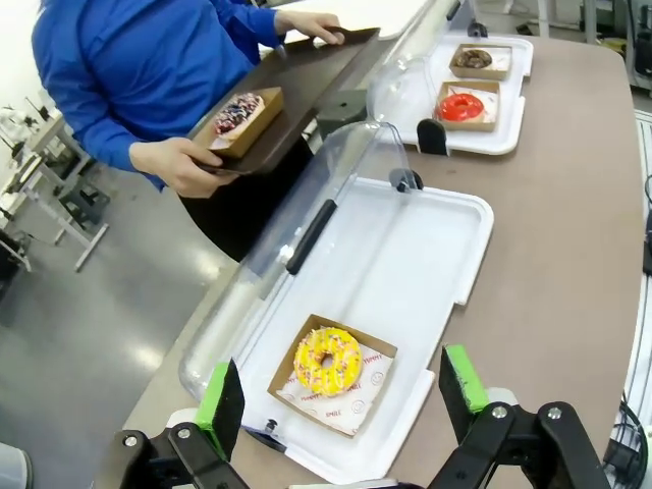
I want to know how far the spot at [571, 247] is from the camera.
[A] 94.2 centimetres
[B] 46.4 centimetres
[B]
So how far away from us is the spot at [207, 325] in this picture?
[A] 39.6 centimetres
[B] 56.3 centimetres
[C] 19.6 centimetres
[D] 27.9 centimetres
[A]
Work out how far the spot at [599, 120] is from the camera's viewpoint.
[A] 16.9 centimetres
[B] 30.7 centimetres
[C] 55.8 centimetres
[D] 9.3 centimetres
[C]
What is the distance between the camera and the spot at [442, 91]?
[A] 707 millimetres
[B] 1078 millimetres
[A]
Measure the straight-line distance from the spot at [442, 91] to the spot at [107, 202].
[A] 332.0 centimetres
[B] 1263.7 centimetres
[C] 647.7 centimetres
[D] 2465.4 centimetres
[A]
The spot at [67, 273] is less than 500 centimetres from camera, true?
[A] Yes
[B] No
[A]
